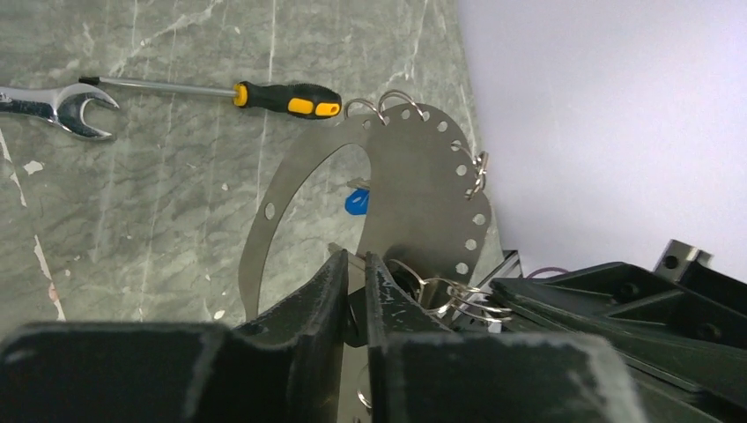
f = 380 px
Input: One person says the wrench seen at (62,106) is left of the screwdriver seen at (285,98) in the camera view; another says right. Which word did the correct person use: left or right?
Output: left
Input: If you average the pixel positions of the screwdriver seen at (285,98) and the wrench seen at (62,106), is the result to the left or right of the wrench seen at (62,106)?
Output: right
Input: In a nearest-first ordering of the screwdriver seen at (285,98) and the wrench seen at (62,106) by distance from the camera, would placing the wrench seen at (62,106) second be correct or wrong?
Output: wrong
